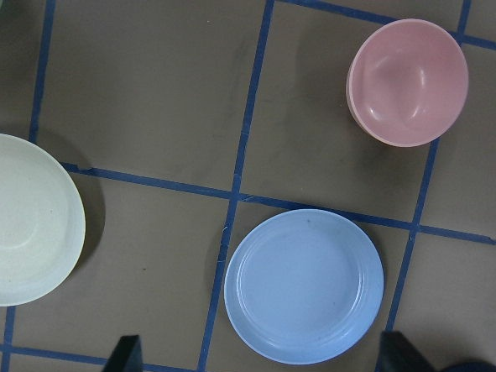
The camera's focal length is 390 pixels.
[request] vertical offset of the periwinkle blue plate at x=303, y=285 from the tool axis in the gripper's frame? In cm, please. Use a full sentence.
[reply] The TCP, moving up or down in gripper coordinates to center on the periwinkle blue plate at x=303, y=285, needs to go 9.0 cm down.
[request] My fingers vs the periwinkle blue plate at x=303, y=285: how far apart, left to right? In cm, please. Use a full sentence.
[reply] Measured sideways from the fingers, the position of the periwinkle blue plate at x=303, y=285 is 8.3 cm to the right.
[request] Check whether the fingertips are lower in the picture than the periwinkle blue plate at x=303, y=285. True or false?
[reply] True.
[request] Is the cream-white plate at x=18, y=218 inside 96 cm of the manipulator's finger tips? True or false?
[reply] true
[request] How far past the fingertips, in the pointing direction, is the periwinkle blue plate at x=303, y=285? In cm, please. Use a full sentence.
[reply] The gripper's remaining advance to be level with the periwinkle blue plate at x=303, y=285 is 33.9 cm.
